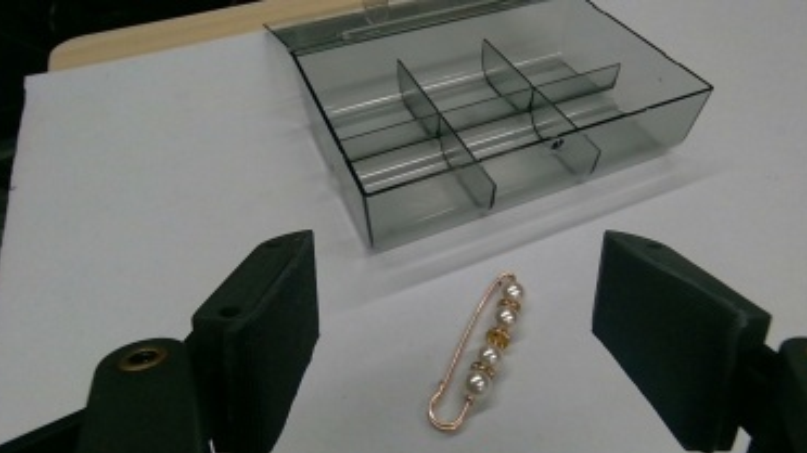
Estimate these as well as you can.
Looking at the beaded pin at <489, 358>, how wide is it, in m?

0.02 m

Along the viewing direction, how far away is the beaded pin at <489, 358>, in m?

0.19 m

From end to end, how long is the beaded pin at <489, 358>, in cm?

7 cm

